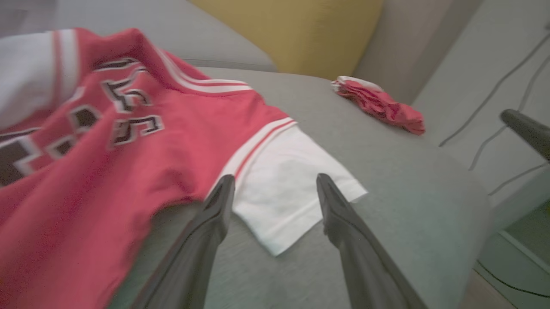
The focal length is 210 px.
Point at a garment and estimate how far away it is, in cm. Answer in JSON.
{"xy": [394, 113], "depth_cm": 37.7}
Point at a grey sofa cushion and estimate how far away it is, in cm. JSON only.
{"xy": [176, 25], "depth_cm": 54.4}
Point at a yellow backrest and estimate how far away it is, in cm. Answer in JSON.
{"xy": [312, 33], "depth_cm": 62.5}
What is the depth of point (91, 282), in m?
0.09
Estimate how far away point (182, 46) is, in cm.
48.9
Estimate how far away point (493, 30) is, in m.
0.65
